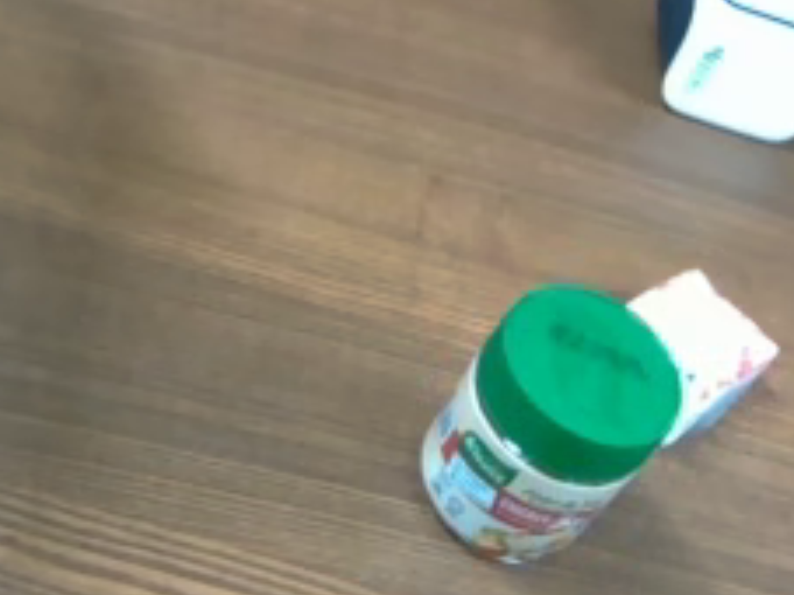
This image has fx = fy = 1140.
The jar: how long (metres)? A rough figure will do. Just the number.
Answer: 0.10
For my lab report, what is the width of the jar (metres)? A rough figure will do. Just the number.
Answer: 0.06
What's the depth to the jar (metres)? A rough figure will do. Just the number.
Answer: 0.36
